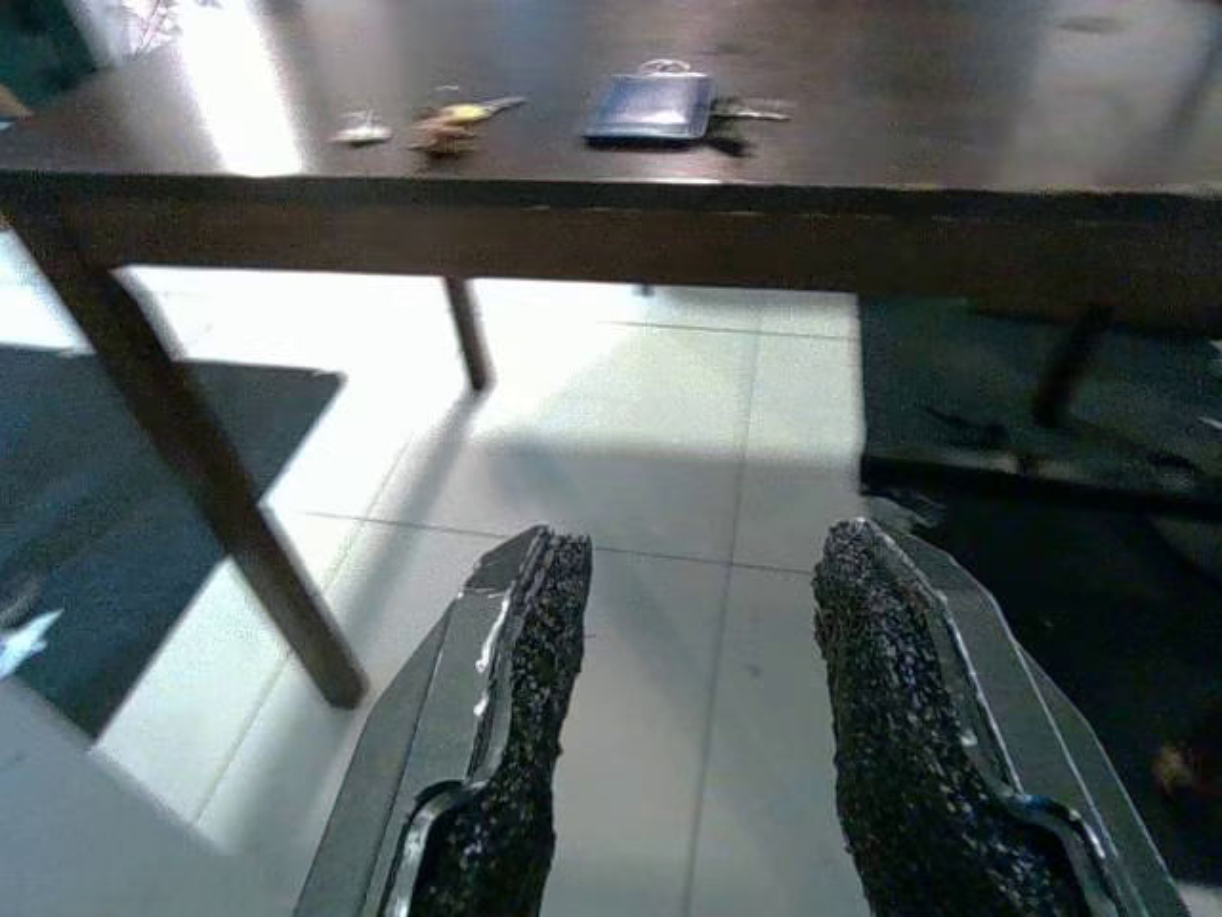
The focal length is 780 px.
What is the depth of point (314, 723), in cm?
99.6
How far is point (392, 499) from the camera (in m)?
1.33
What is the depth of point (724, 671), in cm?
102.6
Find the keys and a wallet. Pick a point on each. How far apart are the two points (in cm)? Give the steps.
Keys: at (449, 125), depth ≈ 50.9 cm
Wallet: at (650, 107), depth ≈ 49.5 cm
Gap across the image ≈ 13.1 cm
Depth gap = 50.9 − 49.5 = 1.4 cm
Straight-line distance = √(gap across the image² + depth gap²) = √(13.1² + 1.4²) = 13.2 cm
